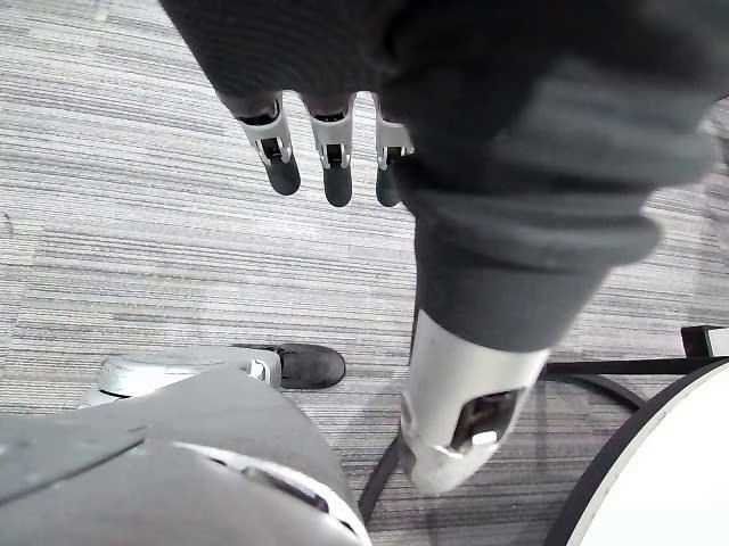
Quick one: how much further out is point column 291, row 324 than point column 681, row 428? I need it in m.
0.290 meters
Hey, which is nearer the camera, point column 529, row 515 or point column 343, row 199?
point column 343, row 199
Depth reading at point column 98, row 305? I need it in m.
0.488 meters
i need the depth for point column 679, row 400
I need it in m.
0.253 meters
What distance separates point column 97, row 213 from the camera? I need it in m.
0.513 meters
